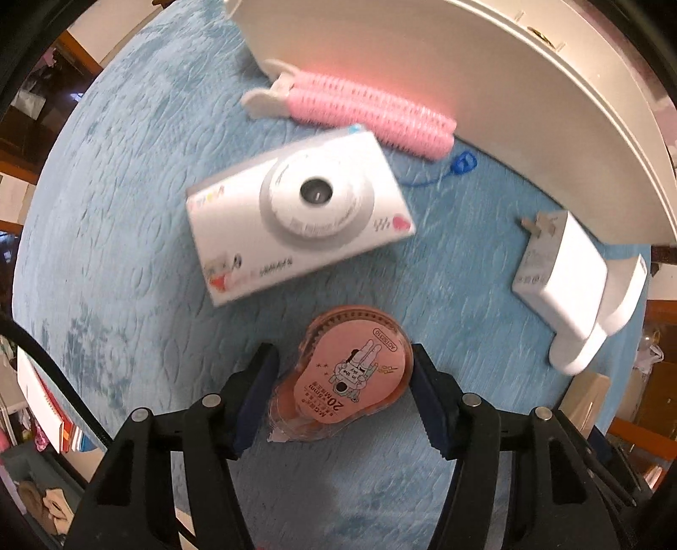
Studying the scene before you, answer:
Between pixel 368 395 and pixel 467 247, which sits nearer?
pixel 368 395

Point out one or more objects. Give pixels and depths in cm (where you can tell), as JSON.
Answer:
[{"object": "white bin", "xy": [487, 85]}, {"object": "charger", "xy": [559, 271]}, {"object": "hair rollers", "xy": [368, 112]}, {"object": "tape dispenser", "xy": [351, 372], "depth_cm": 9.1}]

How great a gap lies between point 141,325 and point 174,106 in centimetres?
15.1

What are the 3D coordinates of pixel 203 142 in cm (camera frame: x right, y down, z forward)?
(-8.2, -8.5, 12.6)

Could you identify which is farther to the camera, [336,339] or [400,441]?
[400,441]

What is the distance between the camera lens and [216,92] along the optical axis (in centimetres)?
12.7

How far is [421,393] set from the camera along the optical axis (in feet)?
0.287

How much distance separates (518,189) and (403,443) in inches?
6.99

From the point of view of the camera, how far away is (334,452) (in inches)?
4.88

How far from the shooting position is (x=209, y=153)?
126 millimetres

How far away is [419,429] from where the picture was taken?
5.00 inches

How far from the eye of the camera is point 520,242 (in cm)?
13.5

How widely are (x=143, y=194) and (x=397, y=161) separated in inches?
6.14

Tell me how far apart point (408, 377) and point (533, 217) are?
0.141 m

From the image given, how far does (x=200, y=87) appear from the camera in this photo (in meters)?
0.126

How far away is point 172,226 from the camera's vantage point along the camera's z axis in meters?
0.123

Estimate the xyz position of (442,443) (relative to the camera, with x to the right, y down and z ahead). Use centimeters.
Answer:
(3.0, 4.6, 6.0)

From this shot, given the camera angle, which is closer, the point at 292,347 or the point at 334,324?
the point at 334,324
